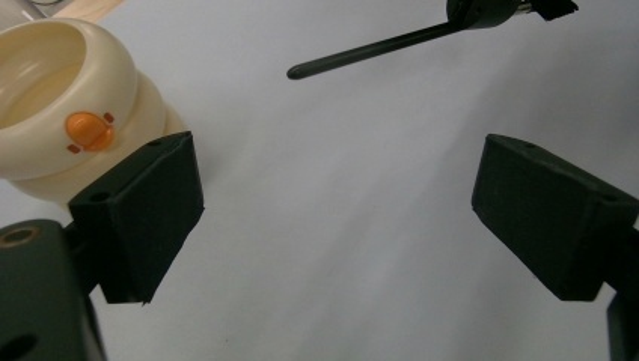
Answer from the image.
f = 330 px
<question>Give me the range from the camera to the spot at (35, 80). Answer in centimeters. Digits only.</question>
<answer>20.7</answer>
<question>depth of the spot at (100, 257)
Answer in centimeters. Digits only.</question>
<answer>6.6</answer>
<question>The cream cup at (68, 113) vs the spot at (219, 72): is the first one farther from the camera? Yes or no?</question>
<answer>No</answer>
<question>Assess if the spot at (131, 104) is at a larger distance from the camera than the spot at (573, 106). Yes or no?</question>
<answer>No</answer>
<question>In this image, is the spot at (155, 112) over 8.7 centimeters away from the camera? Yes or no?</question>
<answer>Yes</answer>
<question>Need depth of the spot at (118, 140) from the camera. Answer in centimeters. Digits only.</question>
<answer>18.8</answer>
